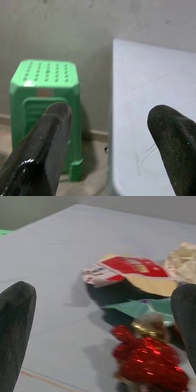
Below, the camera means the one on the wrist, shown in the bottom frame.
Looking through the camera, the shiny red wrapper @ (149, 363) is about 17 cm away.
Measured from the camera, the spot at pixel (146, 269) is 31 cm away.
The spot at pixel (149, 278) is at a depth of 29 cm.
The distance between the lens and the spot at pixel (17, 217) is 92 cm.
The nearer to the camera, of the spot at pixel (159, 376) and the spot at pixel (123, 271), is the spot at pixel (159, 376).
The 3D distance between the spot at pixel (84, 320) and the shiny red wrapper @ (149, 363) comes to 11 cm.
